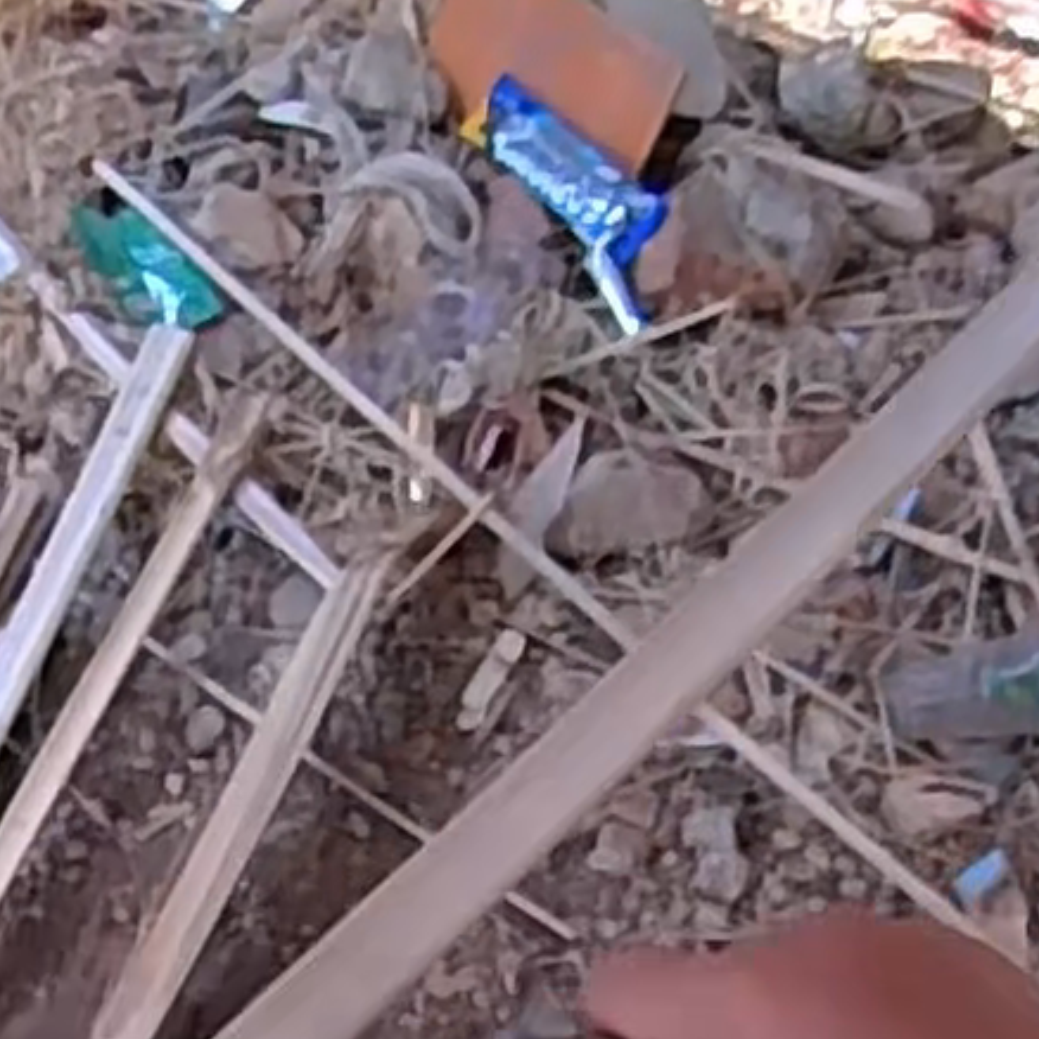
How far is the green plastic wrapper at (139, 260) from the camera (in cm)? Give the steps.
Edges: (77, 207), (204, 329)
Real span ≈ 10.9 cm
Span in pixels = √((204 − 77)² + (329 − 207)²) = 176 px
Focal length ≈ 1770 px
Distance from the camera = focal length × real span / span in pixels = 1770 × 10.9 / 176 = 109.6 cm
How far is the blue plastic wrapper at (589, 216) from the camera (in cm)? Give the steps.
Edges: (485, 104), (646, 319)
Real span ≈ 16.6 cm
Span in pixels = √((646 − 485)² + (319 − 104)²) = 269 px
Distance from the camera = focal length × real span / span in pixels = 1770 × 16.6 / 269 = 109.2 cm
